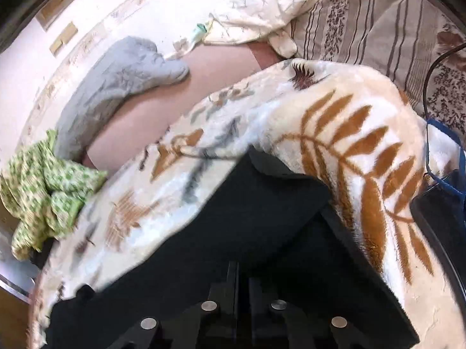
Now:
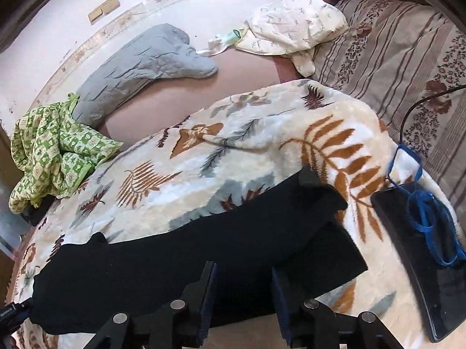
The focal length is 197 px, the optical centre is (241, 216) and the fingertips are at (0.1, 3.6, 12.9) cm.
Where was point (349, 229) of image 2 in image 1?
[391, 269]
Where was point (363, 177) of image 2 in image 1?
[396, 177]
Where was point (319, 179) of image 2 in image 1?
[335, 191]
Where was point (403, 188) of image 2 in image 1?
[447, 184]
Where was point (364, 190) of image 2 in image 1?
[401, 198]
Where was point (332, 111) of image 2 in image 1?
[333, 85]
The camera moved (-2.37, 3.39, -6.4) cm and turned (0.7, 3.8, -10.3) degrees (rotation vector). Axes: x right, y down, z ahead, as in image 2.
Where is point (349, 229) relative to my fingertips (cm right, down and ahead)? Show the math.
Match in image 1: (391, 269)
Lens distortion: too large to triangulate
Depth ≈ 14.4 cm
Right of the camera ≈ 8.9 cm
Down from the camera ≈ 1.0 cm
From the fingertips = (right, down, depth) − fingertips = (8.9, 1.0, 14.4) − (0.1, 3.6, 12.9) = (8.8, -2.6, 1.5) cm
Between the fingers? no
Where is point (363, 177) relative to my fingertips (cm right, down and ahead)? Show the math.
Match in image 1: (396, 177)
Lens distortion: too large to triangulate
Depth ≈ 17.3 cm
Right of the camera ≈ 12.7 cm
Down from the camera ≈ -4.1 cm
From the fingertips = (right, down, depth) − fingertips = (12.7, -4.1, 17.3) − (0.1, 3.6, 12.9) = (12.6, -7.7, 4.4) cm
Between the fingers? no
